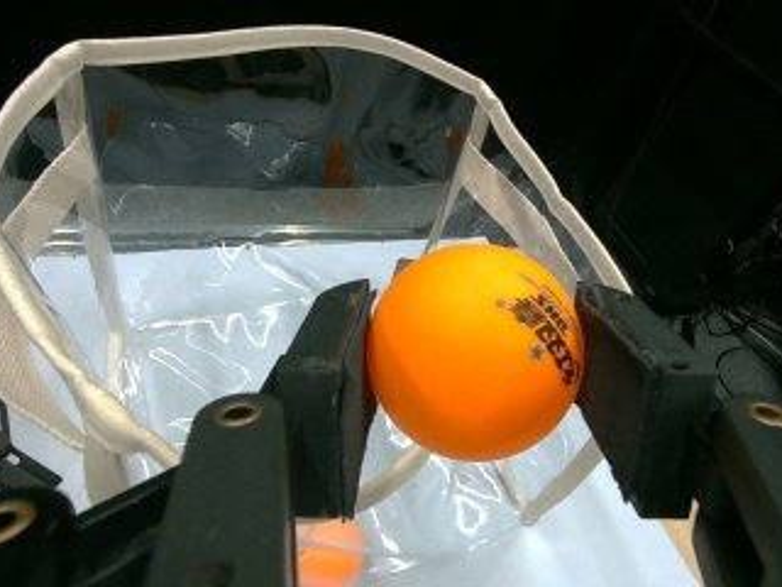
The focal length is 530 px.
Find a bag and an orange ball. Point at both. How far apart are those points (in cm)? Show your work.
Bag: at (218, 172), depth ≈ 34.4 cm
Orange ball: at (475, 350), depth ≈ 8.5 cm
Difference across the image ≈ 16.9 cm
Depth difference = 34.4 − 8.5 = 25.9 cm
Distance = √(difference across the image² + depth difference²) = √(16.9² + 25.9²) = 30.9 cm
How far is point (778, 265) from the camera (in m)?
1.728
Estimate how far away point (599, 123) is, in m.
1.330
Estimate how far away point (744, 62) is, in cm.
101.1
